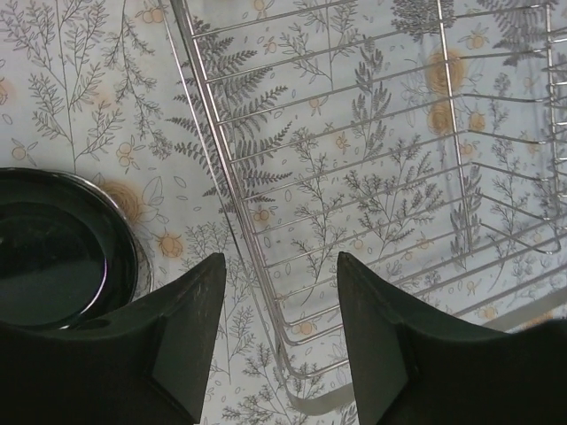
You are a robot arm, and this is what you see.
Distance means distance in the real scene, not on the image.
> What's the as-the-crow-flies distance from point x=520, y=296 to point x=258, y=127?
332 mm
> What's the 3D distance point x=123, y=179 to point x=412, y=127?
256 mm
> Tell me how far into the scene point x=412, y=127 sits, measured from the camera.
319 mm
